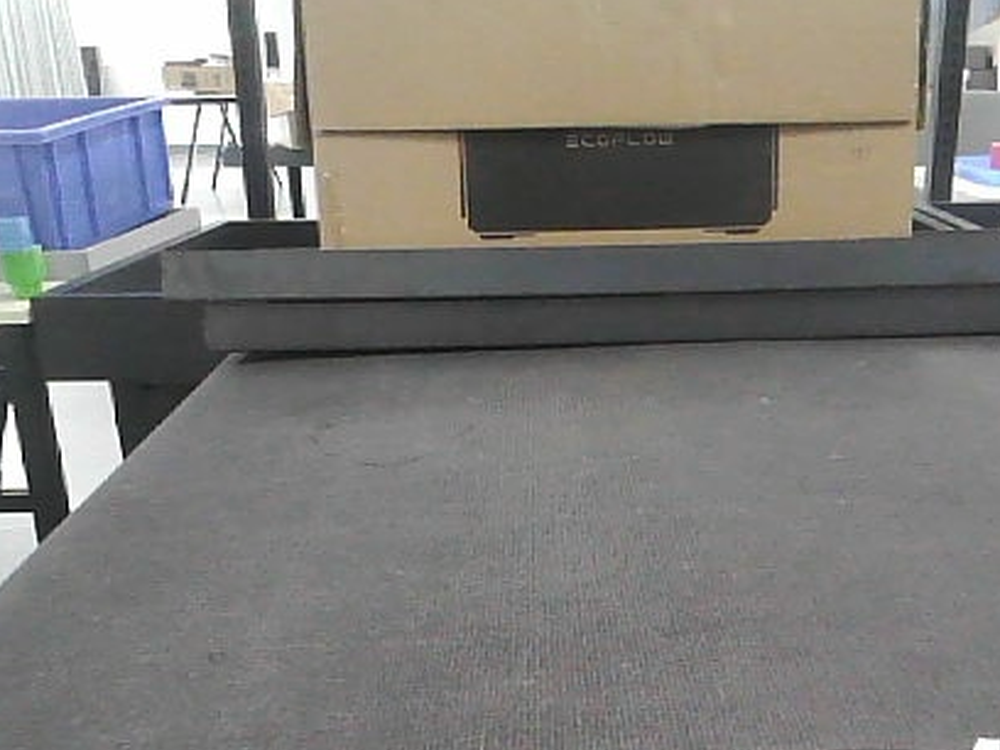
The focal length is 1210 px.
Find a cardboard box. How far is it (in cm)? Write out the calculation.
Pixel: (540, 187)
Endpoints: (320, 190), (913, 181)
Apparent size = sqrt((913 - 320)^2 + (190 - 181)^2) = 593 px
True size ≈ 46.6 cm
Depth = focal length * true size / apparent size = 1210 * 46.6 / 593 = 95.1 cm
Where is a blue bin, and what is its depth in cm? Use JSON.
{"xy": [77, 167], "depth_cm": 151.9}
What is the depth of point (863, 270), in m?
0.931
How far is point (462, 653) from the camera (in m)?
0.487
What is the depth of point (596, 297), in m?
0.937
